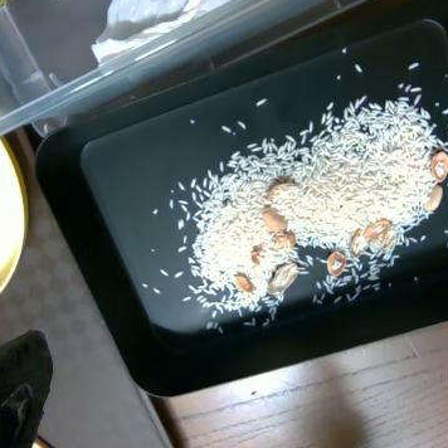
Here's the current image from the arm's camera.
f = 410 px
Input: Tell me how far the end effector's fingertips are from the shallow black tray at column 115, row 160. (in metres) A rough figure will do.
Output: ~0.21 metres
